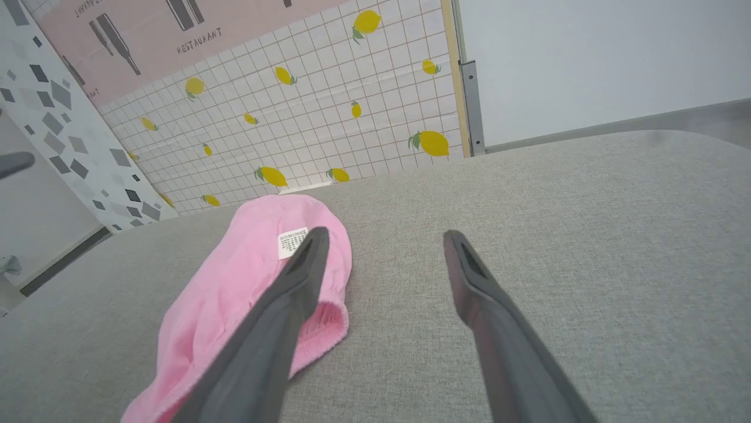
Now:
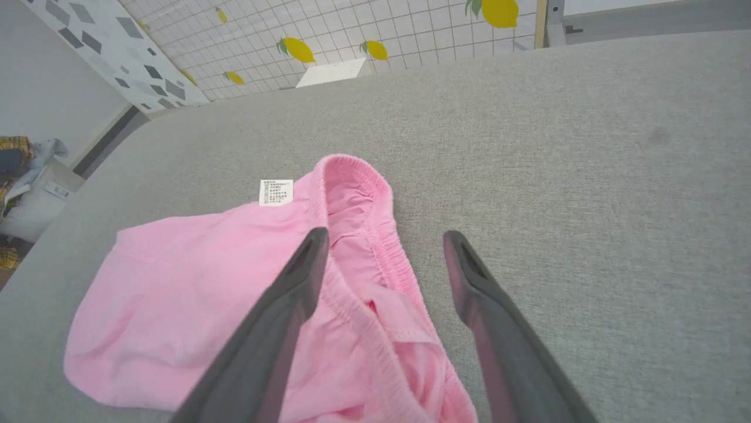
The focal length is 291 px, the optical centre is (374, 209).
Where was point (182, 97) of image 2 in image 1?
[156, 218]
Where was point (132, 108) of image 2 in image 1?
[102, 229]
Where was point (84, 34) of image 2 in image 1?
[74, 162]
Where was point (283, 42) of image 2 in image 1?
[260, 170]
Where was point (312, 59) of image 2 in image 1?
[285, 183]
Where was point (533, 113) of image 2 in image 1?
[448, 197]
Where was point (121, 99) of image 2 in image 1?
[92, 221]
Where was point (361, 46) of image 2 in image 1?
[327, 172]
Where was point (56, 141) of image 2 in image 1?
[12, 258]
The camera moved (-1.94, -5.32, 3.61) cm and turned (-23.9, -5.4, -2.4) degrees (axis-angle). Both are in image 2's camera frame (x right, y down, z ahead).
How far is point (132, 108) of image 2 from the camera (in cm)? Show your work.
Match in image 1: (102, 229)
Lens distortion: too large to triangulate
Estimated depth ≈ 161.2 cm
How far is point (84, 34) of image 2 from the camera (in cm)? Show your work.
Match in image 1: (74, 162)
Lens distortion: too large to triangulate
Estimated depth ≈ 101.2 cm
